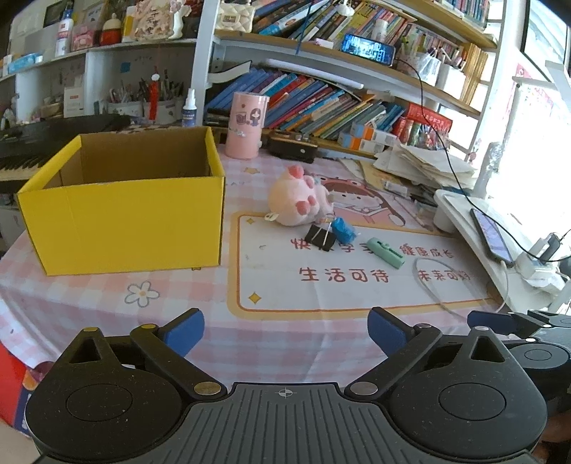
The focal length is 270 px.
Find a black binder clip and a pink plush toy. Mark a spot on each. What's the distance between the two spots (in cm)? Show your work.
Black binder clip: pixel (320, 237), depth ~ 39.3 cm
Pink plush toy: pixel (298, 200), depth ~ 37.6 cm
Gap in the image plane ~ 6.2 cm
Depth gap = 39.3 - 37.6 = 1.7 cm
Straight-line distance = sqrt(gap in the image plane**2 + depth gap**2) = sqrt(6.2**2 + 1.7**2) = 6.4 cm
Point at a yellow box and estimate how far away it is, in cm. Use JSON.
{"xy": [116, 202], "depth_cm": 22.0}
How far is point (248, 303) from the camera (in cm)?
28.6
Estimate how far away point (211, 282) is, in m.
0.30
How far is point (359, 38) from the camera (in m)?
0.58
